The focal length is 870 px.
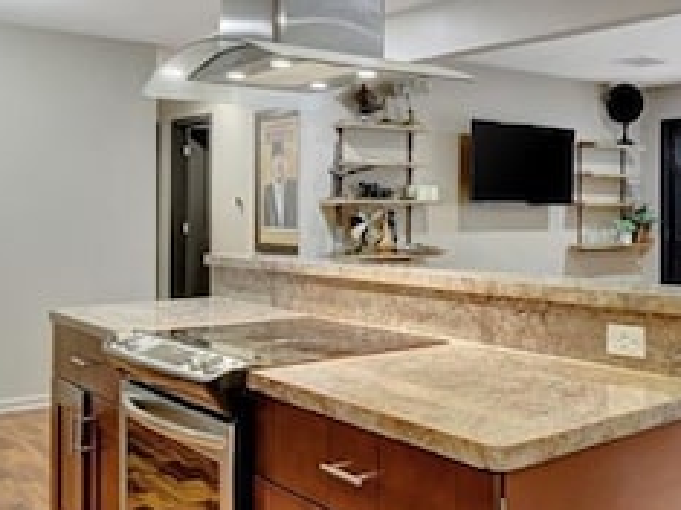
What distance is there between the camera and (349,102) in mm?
6278

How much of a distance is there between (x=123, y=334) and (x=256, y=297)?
1031 millimetres

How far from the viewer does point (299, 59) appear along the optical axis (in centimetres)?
249

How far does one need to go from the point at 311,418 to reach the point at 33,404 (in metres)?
4.63

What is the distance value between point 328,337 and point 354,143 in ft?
12.3

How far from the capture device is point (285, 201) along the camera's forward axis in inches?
254

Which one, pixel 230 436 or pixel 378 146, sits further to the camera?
pixel 378 146

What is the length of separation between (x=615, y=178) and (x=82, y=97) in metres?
4.44

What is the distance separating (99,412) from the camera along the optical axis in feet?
10.1

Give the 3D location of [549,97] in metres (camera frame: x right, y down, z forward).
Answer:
(1.83, -1.39, 7.36)

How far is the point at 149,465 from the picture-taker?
105 inches

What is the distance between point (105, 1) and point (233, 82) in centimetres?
266

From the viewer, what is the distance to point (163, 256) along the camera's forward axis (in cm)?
797

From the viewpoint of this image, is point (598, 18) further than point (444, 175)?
No

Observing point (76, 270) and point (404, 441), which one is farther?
point (76, 270)

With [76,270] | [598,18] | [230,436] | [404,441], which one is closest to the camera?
[404,441]

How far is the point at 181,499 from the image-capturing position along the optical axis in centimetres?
247

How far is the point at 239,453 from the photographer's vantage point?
2.23 m

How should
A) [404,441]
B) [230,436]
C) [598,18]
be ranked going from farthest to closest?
[598,18] → [230,436] → [404,441]

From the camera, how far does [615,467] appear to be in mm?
1666

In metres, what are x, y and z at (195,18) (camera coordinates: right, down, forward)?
(-0.84, -1.46, 5.55)

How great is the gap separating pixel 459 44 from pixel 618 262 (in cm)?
384

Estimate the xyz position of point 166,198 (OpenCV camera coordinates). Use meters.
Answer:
(-1.43, -0.52, 8.10)
